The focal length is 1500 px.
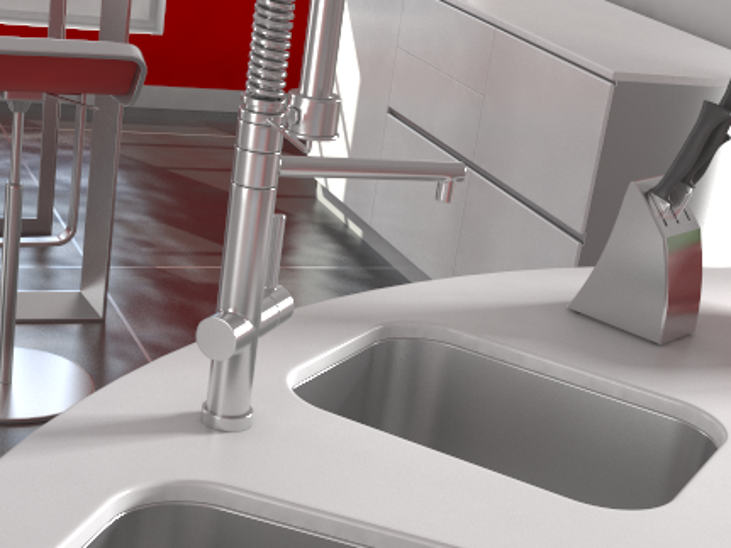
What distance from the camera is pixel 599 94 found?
355cm

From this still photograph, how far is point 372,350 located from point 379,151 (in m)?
3.04

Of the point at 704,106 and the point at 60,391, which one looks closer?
the point at 704,106

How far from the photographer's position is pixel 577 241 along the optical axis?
3.64m

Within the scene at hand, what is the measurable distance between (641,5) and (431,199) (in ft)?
2.98

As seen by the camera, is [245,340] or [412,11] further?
[412,11]

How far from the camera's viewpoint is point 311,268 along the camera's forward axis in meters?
4.60

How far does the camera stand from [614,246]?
5.88ft

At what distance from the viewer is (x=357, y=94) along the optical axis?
16.0ft

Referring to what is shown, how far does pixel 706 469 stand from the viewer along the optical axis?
4.80ft

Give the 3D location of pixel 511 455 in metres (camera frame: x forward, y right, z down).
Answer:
(1.73, 0.17, 0.21)

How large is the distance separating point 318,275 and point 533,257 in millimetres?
924

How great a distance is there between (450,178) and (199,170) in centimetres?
412

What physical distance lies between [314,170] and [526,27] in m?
2.67

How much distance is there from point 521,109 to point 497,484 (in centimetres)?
261

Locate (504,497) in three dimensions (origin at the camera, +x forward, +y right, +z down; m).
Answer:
(1.34, 0.12, 0.20)

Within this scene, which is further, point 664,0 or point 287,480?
point 664,0

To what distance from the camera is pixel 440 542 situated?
1.25 metres

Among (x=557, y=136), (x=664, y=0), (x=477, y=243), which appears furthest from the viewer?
(x=664, y=0)

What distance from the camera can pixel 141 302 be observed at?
163 inches

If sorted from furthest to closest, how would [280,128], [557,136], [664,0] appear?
[664,0] → [557,136] → [280,128]

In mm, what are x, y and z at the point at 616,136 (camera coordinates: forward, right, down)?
(3562, 592, -323)

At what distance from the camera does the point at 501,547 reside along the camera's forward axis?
1252mm
